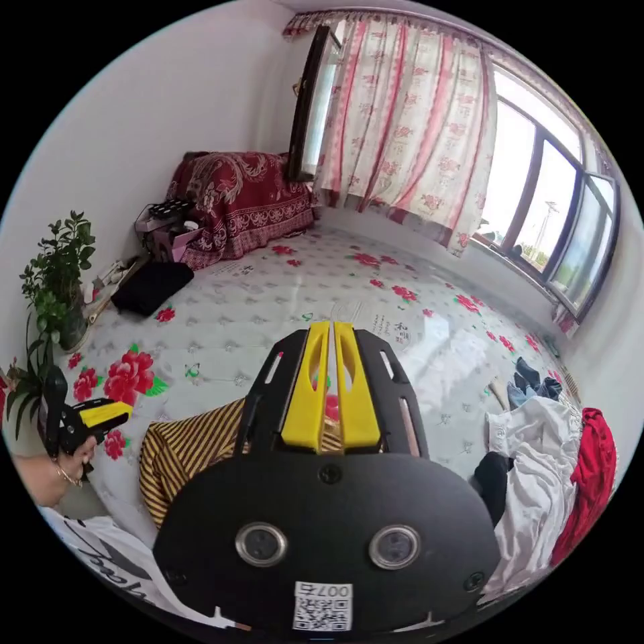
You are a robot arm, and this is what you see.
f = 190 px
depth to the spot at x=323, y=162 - 97.3 cm
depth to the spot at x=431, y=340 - 65.7 cm
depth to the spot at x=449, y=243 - 99.3 cm
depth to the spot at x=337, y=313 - 67.0 cm
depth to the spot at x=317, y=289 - 76.2 cm
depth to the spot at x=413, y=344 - 62.5 cm
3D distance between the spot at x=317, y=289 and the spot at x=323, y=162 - 97.9 cm
